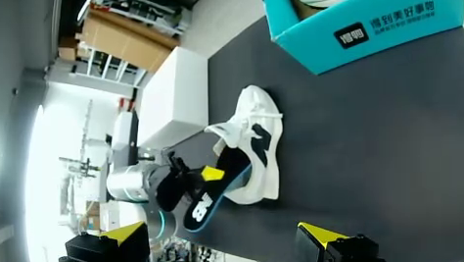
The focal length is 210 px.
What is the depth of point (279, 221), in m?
0.439
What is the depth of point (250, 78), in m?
0.574
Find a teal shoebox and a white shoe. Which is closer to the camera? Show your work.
Teal shoebox: at (375, 24), depth ≈ 22.0 cm
White shoe: at (254, 130), depth ≈ 44.7 cm
Depths: 22.0 < 44.7
Closer to the camera: teal shoebox
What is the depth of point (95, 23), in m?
2.373
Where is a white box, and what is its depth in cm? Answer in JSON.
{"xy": [175, 98], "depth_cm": 63.9}
